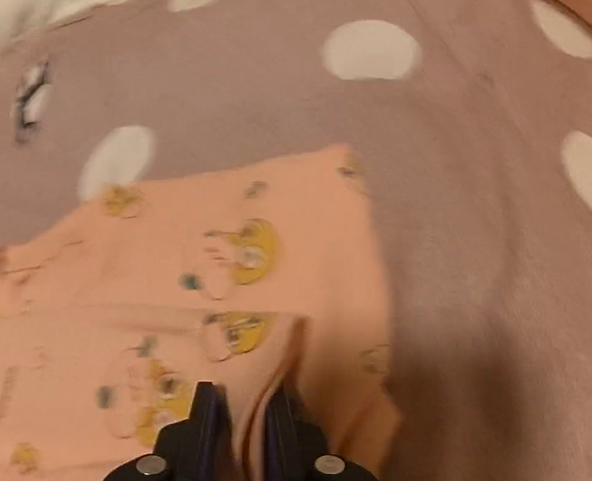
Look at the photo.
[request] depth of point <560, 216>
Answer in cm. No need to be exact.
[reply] 15 cm
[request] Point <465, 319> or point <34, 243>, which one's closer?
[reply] point <465, 319>
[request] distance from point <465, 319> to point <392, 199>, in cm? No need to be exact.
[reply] 7 cm
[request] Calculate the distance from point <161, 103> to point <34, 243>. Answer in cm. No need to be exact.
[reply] 14 cm
